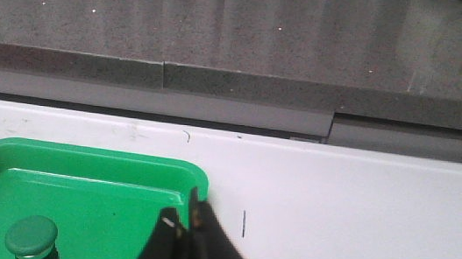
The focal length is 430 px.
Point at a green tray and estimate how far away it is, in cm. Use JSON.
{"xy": [104, 197], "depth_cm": 47.2}
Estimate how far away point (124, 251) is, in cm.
41.1
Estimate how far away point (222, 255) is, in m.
0.086
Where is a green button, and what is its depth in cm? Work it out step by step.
Location: (30, 238)
Endpoints: (20, 257), (41, 216)
Span in the image = sqrt((41 - 20)^2 + (257 - 216)^2) = 46 px
Physical span ≈ 3.4 cm
Distance = focal length * physical span / span in the image = 430 * 3.4 / 46 = 31.8 cm
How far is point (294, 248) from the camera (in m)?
0.430
